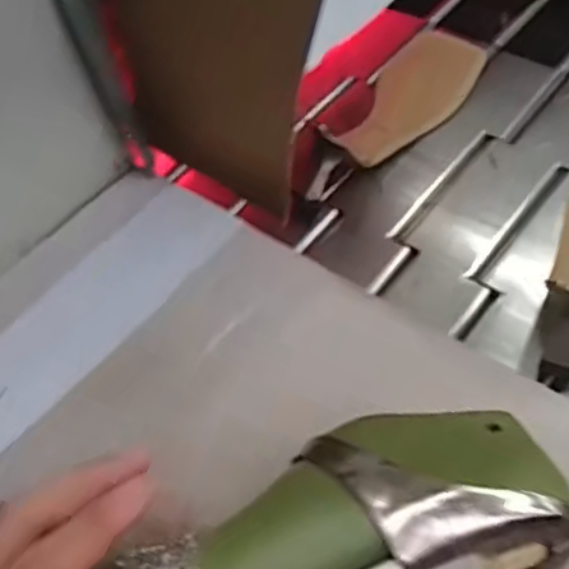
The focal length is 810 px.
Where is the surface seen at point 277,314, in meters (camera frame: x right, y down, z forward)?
(-0.004, 0.018, 0.480)

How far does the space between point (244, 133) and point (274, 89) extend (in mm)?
34

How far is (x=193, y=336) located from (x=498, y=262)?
21.5 cm

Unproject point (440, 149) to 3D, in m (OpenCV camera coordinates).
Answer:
(0.119, -0.103, 0.603)

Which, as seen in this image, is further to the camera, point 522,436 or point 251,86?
point 251,86

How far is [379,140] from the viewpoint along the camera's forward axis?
0.602 metres

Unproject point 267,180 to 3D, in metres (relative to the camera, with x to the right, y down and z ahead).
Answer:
(-0.010, -0.063, 0.487)

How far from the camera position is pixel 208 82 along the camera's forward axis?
0.457 m

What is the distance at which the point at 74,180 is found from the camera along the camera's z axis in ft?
1.696

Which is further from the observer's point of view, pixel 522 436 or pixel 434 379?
pixel 434 379

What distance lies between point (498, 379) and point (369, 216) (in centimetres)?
16.5

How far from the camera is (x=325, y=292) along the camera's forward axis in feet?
1.620

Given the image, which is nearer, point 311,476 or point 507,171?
point 311,476

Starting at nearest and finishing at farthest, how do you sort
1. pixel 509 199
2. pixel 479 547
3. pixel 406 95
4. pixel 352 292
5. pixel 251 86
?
pixel 479 547
pixel 251 86
pixel 352 292
pixel 509 199
pixel 406 95

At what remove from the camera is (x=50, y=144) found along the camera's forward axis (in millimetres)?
492

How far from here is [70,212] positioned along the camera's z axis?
1.730 feet

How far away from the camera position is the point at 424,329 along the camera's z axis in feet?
1.652

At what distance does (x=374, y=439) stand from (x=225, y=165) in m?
0.196

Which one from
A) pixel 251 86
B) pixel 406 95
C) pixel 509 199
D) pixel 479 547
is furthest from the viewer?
pixel 406 95

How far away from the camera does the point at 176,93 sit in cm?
47.2

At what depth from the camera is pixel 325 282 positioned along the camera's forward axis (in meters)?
0.498

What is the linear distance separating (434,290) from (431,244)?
0.131 ft

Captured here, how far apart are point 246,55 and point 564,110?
29.6 centimetres
